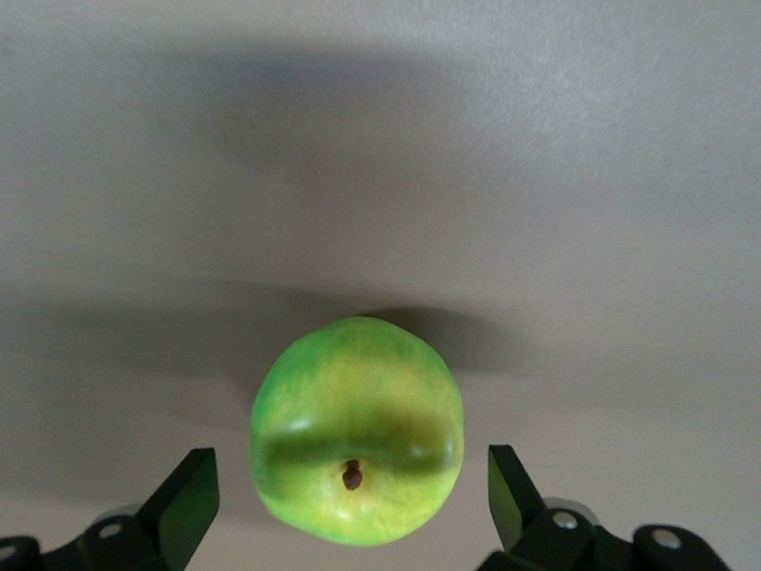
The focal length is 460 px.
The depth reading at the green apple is 14.6 centimetres.
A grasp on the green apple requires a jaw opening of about 7.3 centimetres.
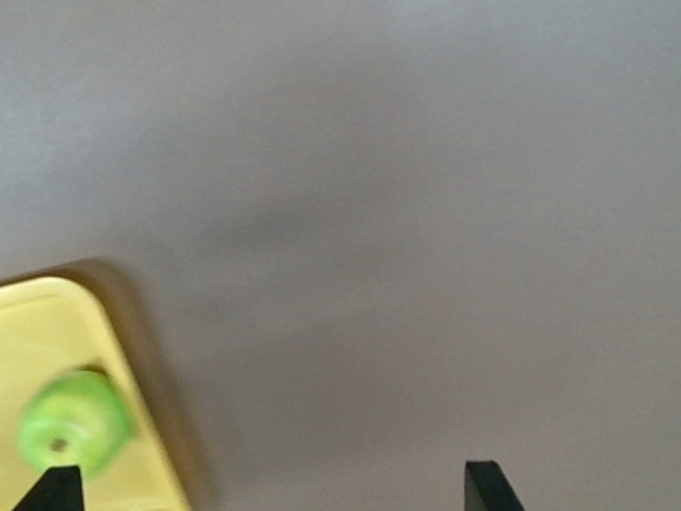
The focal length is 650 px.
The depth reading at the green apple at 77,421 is 49.4 centimetres.
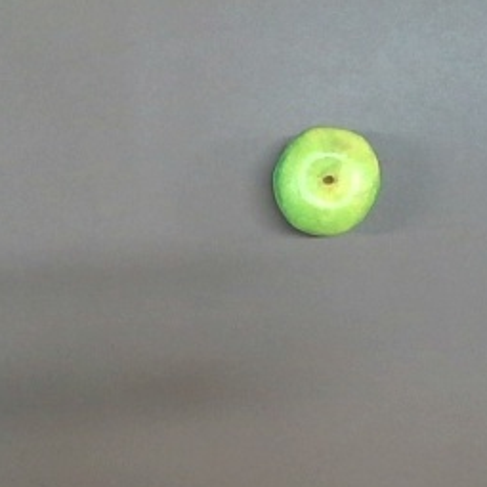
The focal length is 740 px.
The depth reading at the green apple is 52.8 centimetres.
